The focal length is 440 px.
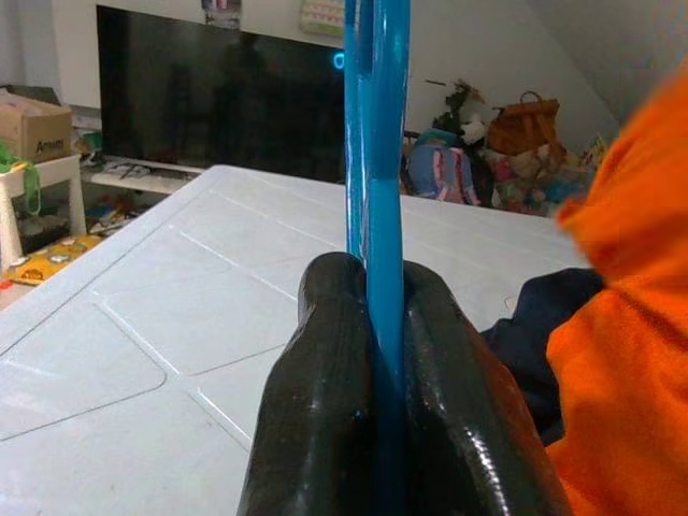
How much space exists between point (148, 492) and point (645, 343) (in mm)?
205

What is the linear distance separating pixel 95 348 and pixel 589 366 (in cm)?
25.7

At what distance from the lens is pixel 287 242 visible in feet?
1.51

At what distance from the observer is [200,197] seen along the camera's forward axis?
0.56m

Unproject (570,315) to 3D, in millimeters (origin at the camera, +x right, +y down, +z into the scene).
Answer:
(119, 31, 233)

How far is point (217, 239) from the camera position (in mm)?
434

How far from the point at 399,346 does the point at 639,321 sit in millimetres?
153

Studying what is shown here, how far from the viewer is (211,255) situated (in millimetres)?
396

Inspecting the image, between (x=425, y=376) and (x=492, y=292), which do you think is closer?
(x=425, y=376)

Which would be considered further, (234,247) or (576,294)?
(234,247)

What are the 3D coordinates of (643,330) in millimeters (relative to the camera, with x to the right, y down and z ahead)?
(118, 29, 173)

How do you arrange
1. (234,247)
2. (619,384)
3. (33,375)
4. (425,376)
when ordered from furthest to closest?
(234,247) → (33,375) → (619,384) → (425,376)

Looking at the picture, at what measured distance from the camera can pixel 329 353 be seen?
62 millimetres

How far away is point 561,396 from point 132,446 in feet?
0.63

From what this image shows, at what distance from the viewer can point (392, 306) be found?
7.3 centimetres

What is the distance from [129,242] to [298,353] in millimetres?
381

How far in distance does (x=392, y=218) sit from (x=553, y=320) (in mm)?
195

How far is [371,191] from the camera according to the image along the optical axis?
0.261 feet

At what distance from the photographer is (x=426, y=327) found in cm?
6.9

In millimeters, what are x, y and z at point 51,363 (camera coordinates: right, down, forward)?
(-159, 57, 234)

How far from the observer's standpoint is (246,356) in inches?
10.56

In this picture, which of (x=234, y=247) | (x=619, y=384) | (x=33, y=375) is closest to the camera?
(x=619, y=384)
